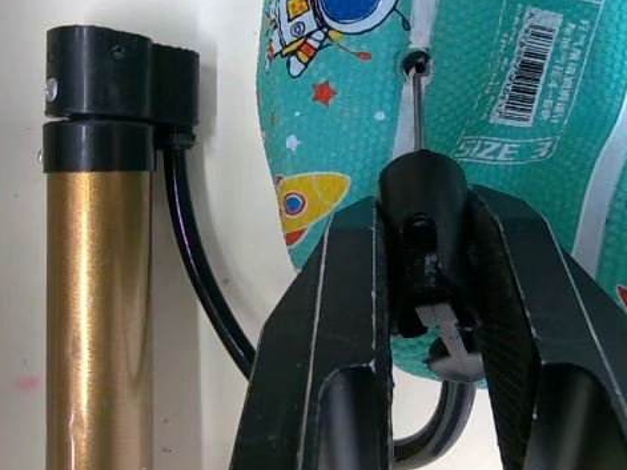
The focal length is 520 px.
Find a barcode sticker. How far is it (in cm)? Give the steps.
Pixel: (514, 109)
Endpoints: (510, 124), (544, 10)
Size in pixels = √((544 - 510)² + (124 - 10)²) = 119 px
True size ≈ 2.8 cm
Depth = focal length · true size / size in pixels = 520 · 2.8 / 119 = 12.2 cm
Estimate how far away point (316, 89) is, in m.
0.118
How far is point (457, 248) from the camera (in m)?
0.084
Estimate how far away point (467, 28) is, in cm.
11.8
